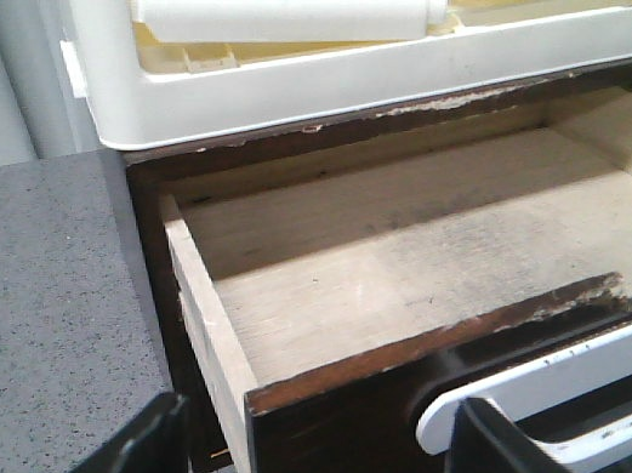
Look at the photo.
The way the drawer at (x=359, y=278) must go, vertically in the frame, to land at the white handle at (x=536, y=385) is down.
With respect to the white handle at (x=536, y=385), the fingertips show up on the left side of the frame.
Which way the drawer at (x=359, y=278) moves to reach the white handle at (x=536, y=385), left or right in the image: right.
